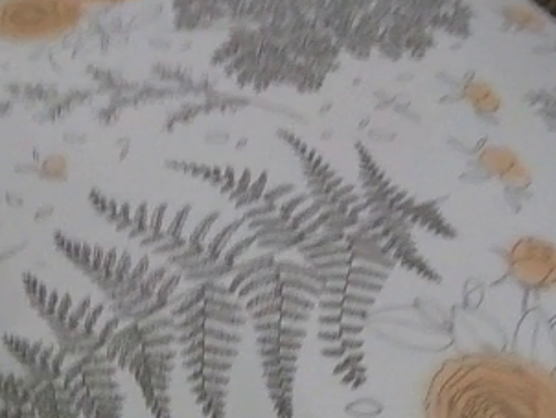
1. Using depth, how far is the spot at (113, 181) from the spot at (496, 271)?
0.127 m
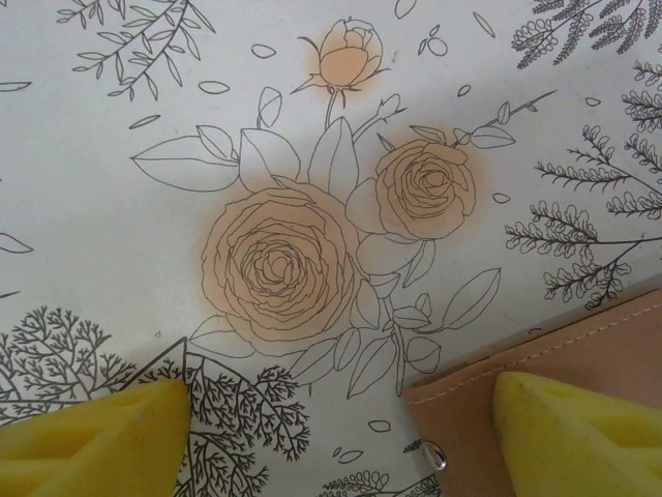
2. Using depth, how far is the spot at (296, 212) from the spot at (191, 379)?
0.048 m
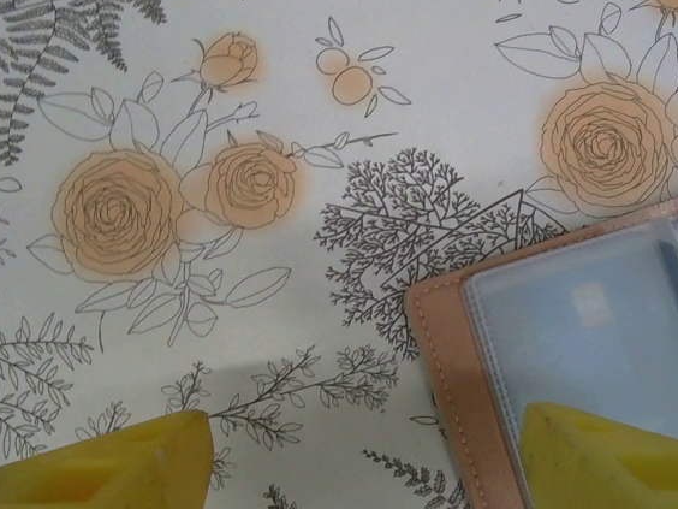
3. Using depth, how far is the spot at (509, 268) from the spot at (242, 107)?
0.092 m
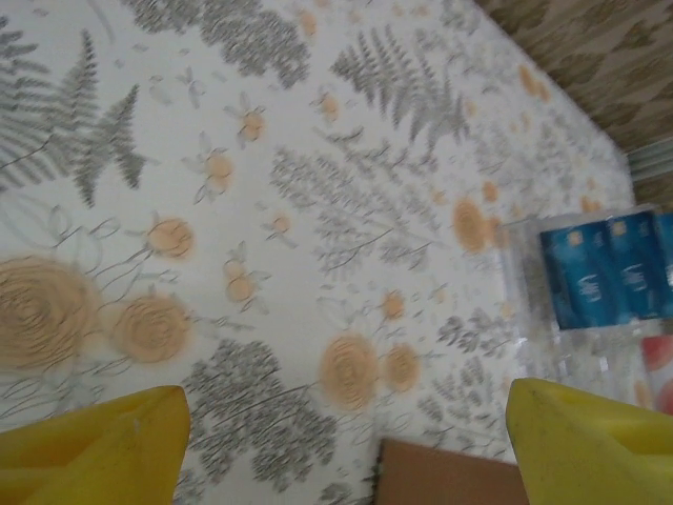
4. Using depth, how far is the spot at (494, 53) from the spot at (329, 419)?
0.422 m
